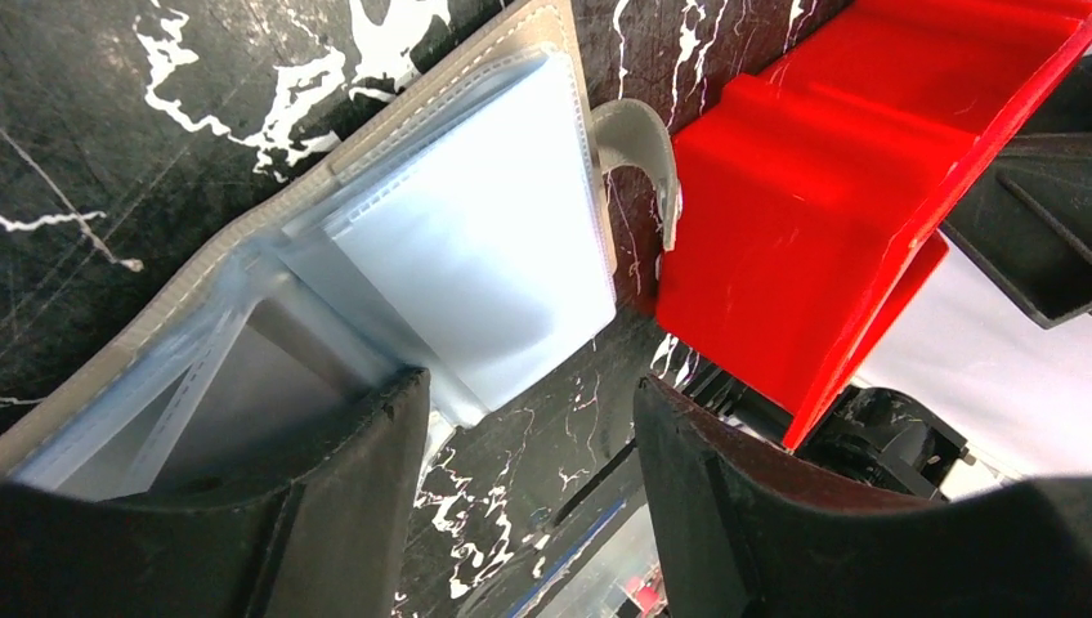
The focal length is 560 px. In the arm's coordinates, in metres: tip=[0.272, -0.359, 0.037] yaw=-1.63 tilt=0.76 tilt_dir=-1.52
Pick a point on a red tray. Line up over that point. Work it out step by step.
Red tray: pixel (844, 144)
Spot straight below the gripper: (519, 374)
Gap right in the picture ≈ 0.109 m
Gap up in the picture ≈ 0.037 m
Picture right, in the arm's axes = (cos(yaw), sin(yaw)) = (cos(-1.63), sin(-1.63)) = (-0.059, -0.998)
Picture up, in the arm's axes = (-sin(yaw), cos(yaw)) = (0.998, -0.059)
Move = gap right × picture right + gap up × picture up = 0.109 × (-0.059, -0.998) + 0.037 × (0.998, -0.059) = (0.030, -0.111) m
Target = tip + move = (0.272, -0.359) + (0.030, -0.111) = (0.302, -0.470) m
Distance to move = √(0.030² + (-0.111)²) = 0.115 m
Lined up before moving (within 0.02 m)? 0.115 ≥ 0.02, so no
